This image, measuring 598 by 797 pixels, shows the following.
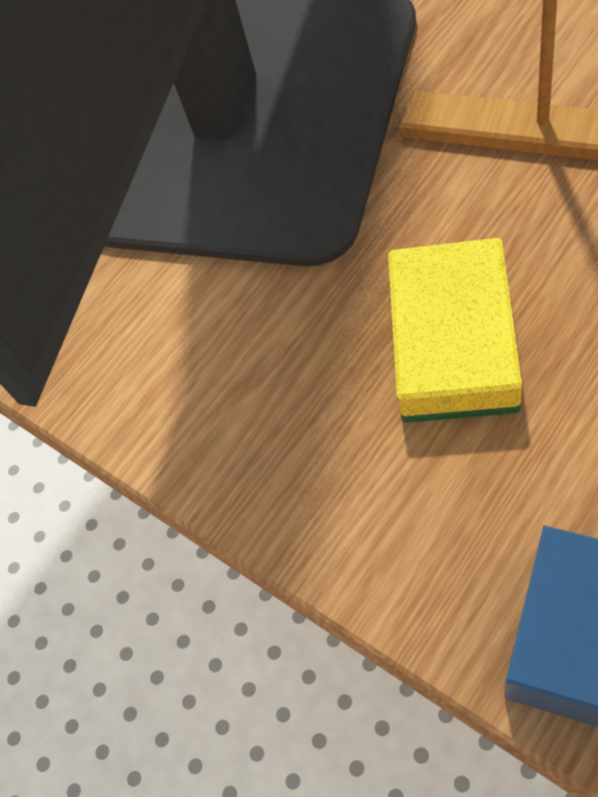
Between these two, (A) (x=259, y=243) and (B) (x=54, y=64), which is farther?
(A) (x=259, y=243)

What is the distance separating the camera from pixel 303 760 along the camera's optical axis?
3.429ft

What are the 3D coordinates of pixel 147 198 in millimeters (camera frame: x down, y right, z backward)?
(-119, -90, -556)

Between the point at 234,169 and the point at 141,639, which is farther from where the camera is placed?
the point at 141,639

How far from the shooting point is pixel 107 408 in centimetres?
50.0

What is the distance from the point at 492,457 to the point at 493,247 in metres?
0.11

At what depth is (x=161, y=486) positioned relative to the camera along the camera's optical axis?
471 mm

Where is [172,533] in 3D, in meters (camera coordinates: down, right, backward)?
(0.175, -0.164, -1.211)

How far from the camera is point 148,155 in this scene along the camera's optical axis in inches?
22.58

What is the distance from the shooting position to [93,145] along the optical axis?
394mm

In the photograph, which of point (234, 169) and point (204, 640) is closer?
point (234, 169)

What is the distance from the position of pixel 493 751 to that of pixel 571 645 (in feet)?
2.35

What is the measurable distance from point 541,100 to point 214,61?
0.18m

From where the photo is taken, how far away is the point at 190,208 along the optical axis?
0.55 m

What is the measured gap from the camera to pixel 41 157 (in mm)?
359

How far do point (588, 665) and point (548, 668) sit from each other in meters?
0.01

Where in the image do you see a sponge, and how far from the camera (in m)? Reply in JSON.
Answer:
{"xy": [453, 331], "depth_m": 0.453}

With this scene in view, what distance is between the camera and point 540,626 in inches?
14.61
